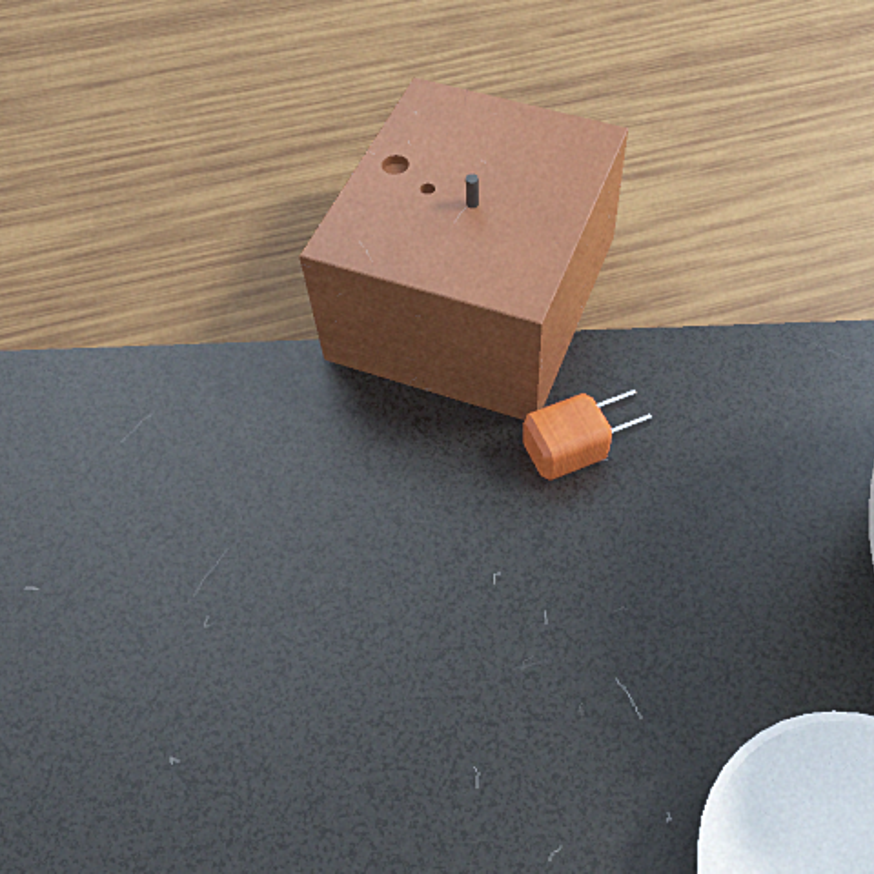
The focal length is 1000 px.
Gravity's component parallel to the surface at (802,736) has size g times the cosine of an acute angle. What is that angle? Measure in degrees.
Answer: 29
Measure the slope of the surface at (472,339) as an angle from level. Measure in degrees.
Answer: 90
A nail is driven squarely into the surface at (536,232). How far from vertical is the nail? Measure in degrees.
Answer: 0
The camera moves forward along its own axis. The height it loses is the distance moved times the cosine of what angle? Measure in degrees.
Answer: 33
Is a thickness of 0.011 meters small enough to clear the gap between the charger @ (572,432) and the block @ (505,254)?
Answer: No.
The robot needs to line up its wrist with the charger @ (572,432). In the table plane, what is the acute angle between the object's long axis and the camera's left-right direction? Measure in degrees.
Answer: 22
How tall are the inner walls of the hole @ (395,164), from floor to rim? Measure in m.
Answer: 0.004
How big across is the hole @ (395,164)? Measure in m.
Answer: 0.011
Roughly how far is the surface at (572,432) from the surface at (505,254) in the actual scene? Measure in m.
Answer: 0.071
